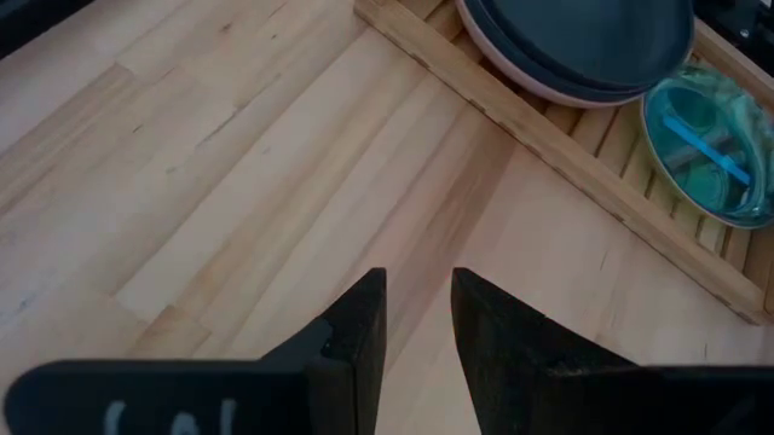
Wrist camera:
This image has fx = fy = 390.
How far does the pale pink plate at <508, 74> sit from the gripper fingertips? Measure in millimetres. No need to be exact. Approximately 232 mm.
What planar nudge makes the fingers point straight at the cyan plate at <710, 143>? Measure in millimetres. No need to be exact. Right 277 mm, up 3 mm.
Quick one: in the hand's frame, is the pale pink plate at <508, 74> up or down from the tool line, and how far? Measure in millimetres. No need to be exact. Up 59 mm.
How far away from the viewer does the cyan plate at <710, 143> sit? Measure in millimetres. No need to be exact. Approximately 347 mm.
